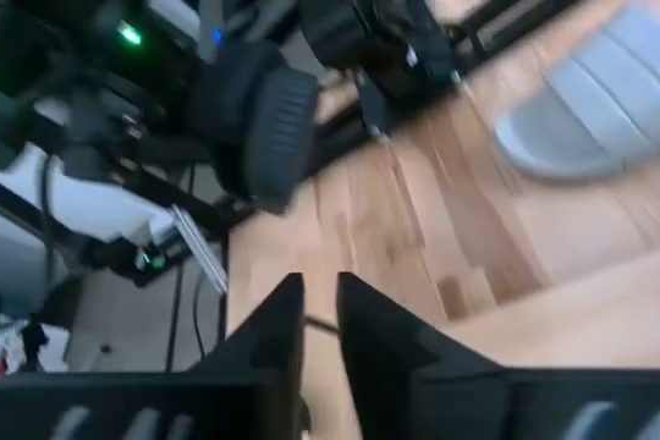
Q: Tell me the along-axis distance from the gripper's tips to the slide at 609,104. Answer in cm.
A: ~19.9 cm
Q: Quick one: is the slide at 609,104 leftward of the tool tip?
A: no
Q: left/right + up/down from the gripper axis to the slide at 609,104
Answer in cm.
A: right by 22.2 cm, then up by 3.5 cm
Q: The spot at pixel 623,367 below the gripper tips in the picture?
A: yes
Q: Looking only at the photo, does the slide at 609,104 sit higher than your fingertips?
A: yes
